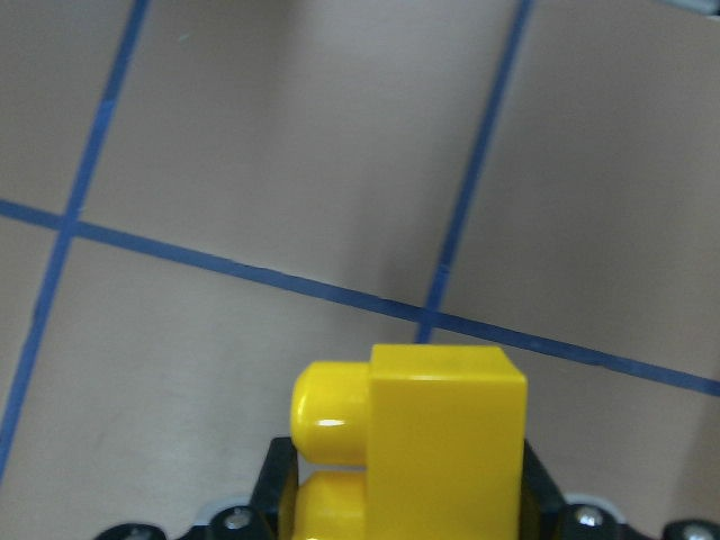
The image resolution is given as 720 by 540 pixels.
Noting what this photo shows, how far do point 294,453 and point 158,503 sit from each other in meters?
0.244

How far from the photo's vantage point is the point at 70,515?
1.089ft

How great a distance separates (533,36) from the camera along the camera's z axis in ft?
1.165

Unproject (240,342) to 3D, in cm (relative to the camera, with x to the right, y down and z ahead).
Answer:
(-8.0, 4.6, 34.0)

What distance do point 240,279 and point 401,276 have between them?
0.347ft

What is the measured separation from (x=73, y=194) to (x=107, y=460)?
0.173m

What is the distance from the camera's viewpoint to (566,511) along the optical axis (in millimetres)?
111

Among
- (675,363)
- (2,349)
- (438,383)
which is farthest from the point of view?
(675,363)

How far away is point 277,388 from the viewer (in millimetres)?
341

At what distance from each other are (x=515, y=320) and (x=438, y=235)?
0.254 ft

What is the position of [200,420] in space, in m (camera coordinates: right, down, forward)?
(-0.105, 0.096, 0.337)

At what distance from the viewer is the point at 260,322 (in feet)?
1.119

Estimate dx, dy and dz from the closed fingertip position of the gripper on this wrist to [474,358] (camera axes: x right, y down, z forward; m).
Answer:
(0.016, -0.035, -0.024)

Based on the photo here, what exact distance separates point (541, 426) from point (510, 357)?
0.170 feet

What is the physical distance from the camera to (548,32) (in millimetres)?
356

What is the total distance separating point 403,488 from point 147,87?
0.313 meters

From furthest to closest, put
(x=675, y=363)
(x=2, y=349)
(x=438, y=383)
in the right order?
(x=675, y=363) → (x=2, y=349) → (x=438, y=383)

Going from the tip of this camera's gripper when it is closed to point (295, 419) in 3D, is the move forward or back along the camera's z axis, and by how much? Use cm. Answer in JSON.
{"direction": "back", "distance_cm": 2.4}

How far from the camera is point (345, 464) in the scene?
137mm

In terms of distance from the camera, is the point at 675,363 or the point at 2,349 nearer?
the point at 2,349

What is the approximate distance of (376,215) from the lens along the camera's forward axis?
347mm

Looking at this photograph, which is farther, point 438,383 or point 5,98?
point 5,98

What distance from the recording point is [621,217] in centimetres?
35.7

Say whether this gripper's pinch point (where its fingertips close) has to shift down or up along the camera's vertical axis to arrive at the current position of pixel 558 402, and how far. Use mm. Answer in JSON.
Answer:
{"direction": "down", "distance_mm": 30}

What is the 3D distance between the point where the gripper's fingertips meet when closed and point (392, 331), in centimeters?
18.7

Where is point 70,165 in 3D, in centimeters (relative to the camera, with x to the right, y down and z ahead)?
(-18.9, -6.9, 33.6)

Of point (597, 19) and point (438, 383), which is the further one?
point (597, 19)
